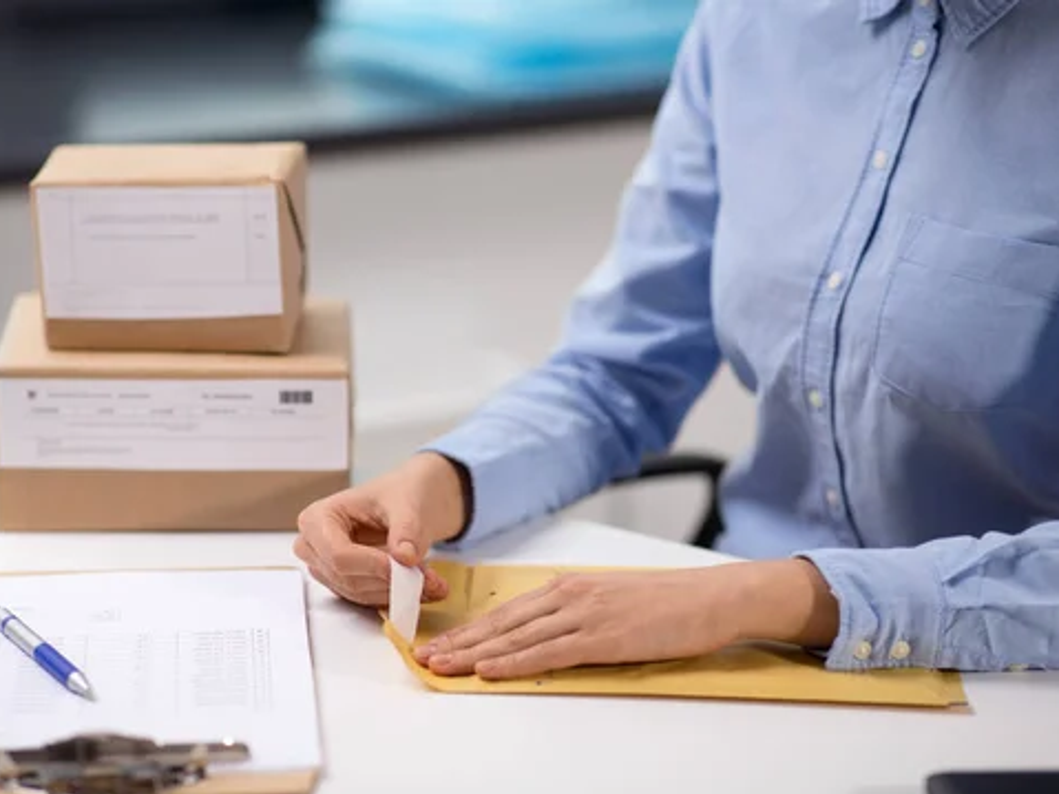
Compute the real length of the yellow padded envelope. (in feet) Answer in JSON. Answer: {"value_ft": 1.1}
